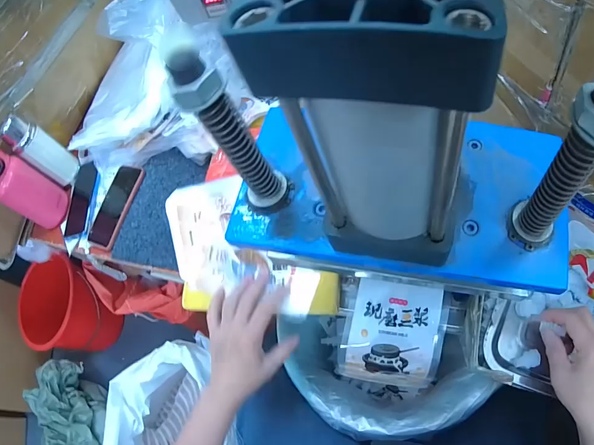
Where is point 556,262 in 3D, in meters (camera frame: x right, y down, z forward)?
(0.162, 0.023, 0.196)

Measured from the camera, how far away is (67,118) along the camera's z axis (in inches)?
28.58

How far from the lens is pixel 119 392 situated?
30.09 inches

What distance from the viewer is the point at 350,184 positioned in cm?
17.2

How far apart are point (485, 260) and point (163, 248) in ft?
1.579

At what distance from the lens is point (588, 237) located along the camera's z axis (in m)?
0.279

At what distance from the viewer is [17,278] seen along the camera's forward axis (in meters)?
1.211

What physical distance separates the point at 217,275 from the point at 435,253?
33.6cm

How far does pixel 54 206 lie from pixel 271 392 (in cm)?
56.3

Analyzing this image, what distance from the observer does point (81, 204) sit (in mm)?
689

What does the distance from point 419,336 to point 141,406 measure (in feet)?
2.311

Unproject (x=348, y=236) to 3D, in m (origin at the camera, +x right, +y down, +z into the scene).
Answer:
(0.030, 0.008, 0.219)

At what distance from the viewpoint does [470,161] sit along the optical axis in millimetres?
240

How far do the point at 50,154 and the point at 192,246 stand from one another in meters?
0.434

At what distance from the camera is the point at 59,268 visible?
1074 mm

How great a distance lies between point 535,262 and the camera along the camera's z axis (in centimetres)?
19.9

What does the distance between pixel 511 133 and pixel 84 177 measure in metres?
0.754

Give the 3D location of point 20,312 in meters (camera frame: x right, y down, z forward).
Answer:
(-1.064, 0.309, 1.124)
